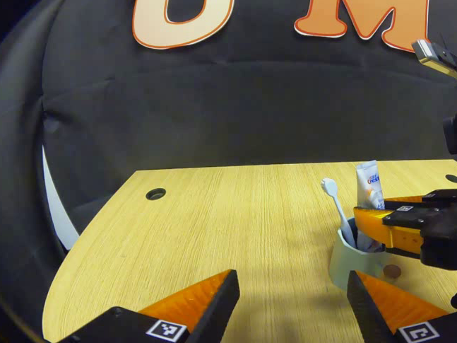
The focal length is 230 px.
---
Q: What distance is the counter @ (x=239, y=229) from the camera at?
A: 40.5 centimeters
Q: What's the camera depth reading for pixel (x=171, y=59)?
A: 46.1 centimeters
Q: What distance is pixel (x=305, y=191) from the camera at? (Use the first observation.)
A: 48.8 centimeters
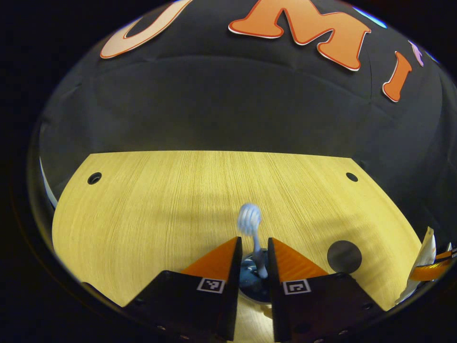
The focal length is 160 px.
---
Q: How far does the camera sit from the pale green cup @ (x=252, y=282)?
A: 9.9 centimeters
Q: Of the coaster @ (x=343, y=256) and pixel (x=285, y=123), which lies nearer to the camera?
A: the coaster @ (x=343, y=256)
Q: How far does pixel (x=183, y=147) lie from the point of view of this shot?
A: 44.1 centimeters
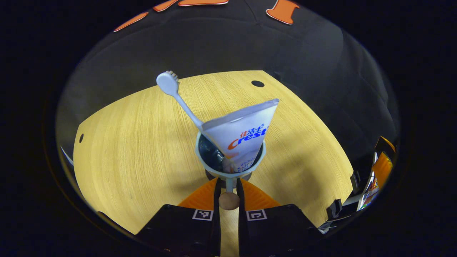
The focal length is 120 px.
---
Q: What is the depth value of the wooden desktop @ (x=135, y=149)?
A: 19.7 centimeters
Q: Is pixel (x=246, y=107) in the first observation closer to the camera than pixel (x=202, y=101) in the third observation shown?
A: no
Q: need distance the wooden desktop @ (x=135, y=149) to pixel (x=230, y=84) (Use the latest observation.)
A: 37.4 centimeters
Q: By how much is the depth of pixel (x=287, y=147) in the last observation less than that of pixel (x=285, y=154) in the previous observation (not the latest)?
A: 23.5 centimeters
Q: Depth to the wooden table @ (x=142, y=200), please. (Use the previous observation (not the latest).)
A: 28.7 centimeters
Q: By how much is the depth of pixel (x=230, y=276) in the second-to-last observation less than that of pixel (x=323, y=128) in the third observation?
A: 25.0 centimeters
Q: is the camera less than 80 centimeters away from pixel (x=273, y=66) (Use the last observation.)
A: yes
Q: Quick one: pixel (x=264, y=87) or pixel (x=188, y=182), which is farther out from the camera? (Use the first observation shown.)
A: pixel (x=188, y=182)
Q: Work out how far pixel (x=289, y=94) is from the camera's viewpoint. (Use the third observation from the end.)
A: 49.2 centimeters
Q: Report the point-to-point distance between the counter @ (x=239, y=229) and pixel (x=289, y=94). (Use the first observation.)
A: 35.9 centimeters
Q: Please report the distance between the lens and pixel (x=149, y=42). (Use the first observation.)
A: 43.0 centimeters
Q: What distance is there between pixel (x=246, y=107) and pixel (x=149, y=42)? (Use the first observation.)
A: 31.6 centimeters
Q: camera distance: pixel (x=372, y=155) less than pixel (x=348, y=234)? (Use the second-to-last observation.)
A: no
